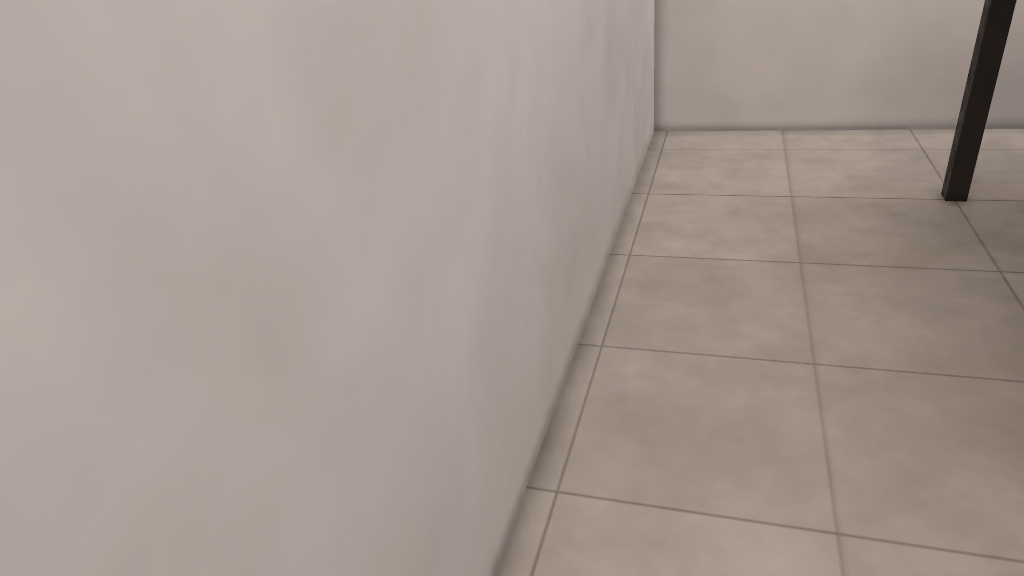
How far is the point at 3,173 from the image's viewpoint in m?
0.271

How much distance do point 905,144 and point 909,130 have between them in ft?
0.486

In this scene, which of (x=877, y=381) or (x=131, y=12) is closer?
(x=131, y=12)

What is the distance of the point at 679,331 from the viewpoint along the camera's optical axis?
55.35 inches

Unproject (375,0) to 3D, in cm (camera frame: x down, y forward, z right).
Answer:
(-22.7, 54.0, -10.8)

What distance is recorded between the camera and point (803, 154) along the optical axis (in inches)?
86.58

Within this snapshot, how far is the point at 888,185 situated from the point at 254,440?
77.66 inches

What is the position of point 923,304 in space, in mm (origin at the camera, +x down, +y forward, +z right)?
(34, 1405, 845)

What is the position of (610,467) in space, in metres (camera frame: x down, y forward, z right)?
(0.287, 1.095, 0.158)

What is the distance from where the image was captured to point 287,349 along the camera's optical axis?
0.457 meters

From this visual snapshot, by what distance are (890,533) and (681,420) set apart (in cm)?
34.6

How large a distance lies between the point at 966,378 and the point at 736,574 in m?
0.617

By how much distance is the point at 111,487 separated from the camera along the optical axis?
1.079ft

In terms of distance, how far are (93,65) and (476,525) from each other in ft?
2.268

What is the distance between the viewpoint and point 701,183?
207.3cm

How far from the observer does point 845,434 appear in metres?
1.108

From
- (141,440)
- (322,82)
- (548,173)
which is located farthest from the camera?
(548,173)

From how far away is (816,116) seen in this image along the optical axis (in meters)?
2.365

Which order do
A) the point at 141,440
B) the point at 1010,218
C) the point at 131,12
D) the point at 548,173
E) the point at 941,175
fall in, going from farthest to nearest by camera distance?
the point at 941,175
the point at 1010,218
the point at 548,173
the point at 141,440
the point at 131,12

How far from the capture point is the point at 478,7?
0.756 metres

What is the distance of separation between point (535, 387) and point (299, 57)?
2.418 ft

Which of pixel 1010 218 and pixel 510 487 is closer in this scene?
pixel 510 487

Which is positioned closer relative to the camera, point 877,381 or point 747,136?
point 877,381
